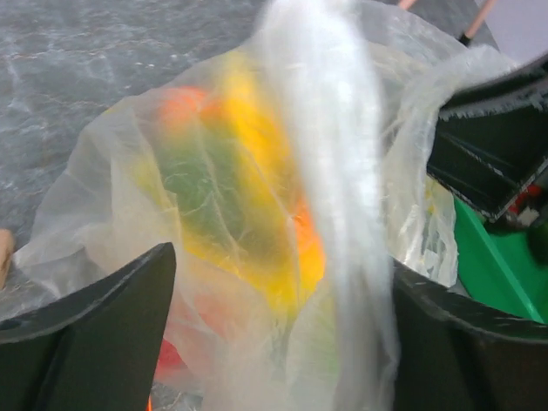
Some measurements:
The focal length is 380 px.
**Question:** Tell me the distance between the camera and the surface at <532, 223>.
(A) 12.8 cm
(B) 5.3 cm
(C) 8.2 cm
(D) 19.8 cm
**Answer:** D

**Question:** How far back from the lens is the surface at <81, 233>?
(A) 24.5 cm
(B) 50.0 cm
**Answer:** A

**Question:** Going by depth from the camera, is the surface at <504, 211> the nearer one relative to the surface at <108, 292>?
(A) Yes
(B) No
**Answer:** B

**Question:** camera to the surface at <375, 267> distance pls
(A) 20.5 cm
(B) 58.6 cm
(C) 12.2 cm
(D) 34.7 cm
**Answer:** C

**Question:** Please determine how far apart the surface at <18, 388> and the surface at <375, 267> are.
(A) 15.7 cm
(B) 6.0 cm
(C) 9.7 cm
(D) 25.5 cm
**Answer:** C

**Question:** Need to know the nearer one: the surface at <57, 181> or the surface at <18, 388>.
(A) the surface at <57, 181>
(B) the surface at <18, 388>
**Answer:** B

